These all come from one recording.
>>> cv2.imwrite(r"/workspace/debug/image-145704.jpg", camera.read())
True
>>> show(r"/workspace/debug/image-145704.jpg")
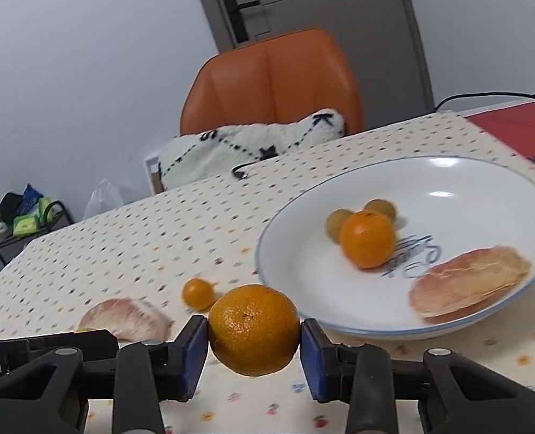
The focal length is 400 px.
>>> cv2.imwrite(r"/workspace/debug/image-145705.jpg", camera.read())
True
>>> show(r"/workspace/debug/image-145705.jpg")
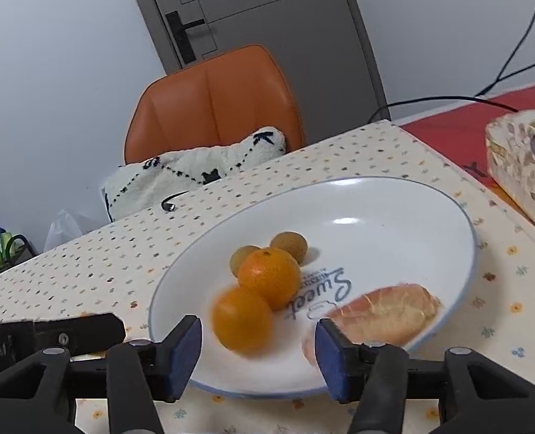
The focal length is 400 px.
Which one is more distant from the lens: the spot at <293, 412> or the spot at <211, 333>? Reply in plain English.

The spot at <211, 333> is further away.

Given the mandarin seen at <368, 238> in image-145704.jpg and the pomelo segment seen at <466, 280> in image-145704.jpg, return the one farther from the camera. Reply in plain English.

The mandarin is farther.

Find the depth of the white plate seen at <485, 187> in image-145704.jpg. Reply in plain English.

It's 28 cm away.

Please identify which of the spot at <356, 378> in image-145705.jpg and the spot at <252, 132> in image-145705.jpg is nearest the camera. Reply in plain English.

The spot at <356, 378> in image-145705.jpg is closer.

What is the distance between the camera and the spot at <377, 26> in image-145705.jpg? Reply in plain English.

It's about 149 cm away.

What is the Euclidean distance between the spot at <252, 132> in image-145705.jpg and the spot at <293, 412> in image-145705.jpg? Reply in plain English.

About 80 cm apart.

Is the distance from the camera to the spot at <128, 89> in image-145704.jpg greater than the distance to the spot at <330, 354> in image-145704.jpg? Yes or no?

Yes.

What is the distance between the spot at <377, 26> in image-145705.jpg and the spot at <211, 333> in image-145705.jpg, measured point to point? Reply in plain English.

Approximately 160 cm.

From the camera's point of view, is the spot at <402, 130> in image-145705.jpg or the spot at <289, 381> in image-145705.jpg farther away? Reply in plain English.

The spot at <402, 130> in image-145705.jpg, it's more distant.

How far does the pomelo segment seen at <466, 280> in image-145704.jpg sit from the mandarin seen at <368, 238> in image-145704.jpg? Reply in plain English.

Roughly 8 cm in a straight line.

